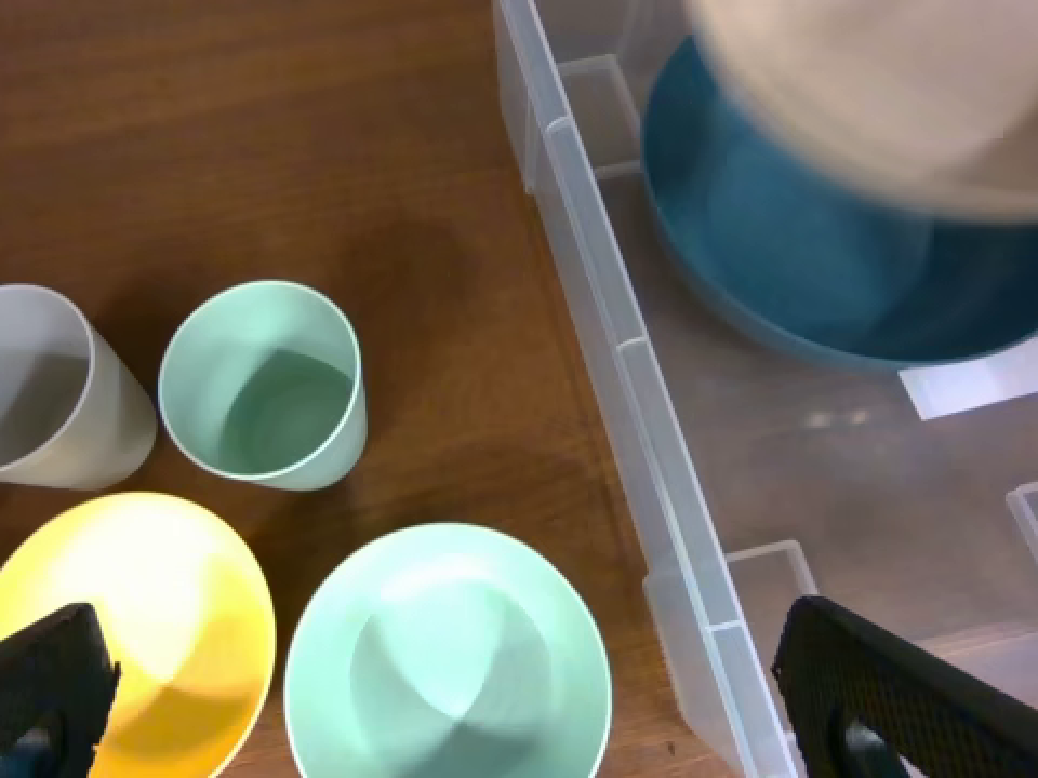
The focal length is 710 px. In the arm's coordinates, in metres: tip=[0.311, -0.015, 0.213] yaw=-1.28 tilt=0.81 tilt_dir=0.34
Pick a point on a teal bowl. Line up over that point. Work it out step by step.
Teal bowl: at (446, 660)
Going straight down, the gripper lands at: (474, 646)
Error right in the image ≈ -0.011 m
Error up in the image ≈ -0.006 m
Image right, in the arm's axes = (cos(yaw), sin(yaw)) = (cos(-1.28), sin(-1.28)) = (0.287, -0.958)
Image up, in the arm's axes = (-sin(yaw), cos(yaw)) = (0.958, 0.287)
Move = error right × image right + error up × image up = -0.011 × (0.287, -0.958) + (-0.006) × (0.958, 0.287) = (-0.009, 0.009) m
New position = tip + move = (0.311, -0.015) + (-0.009, 0.009) = (0.302, -0.006) m
Length of the move = √((-0.009)² + 0.009²) = 0.013 m
Already lined up (within 0.02 m)? 0.013 < 0.02, so yes
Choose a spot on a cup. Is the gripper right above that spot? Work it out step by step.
Cup: at (264, 413)
Going straight down, the gripper lands at: (474, 646)
Error right in the image ≈ -0.100 m
Error up in the image ≈ 0.105 m
Image right, in the arm's axes = (cos(yaw), sin(yaw)) = (cos(-1.28), sin(-1.28)) = (0.287, -0.958)
Image up, in the arm's axes = (-sin(yaw), cos(yaw)) = (0.958, 0.287)
Move = error right × image right + error up × image up = -0.100 × (0.287, -0.958) + 0.105 × (0.958, 0.287) = (0.072, 0.126) m
New position = tip + move = (0.311, -0.015) + (0.072, 0.126) = (0.383, 0.111) m
Length of the move = √(0.072² + 0.126²) = 0.145 m
Lined up (within 0.02 m)? 0.145 ≥ 0.02, so no
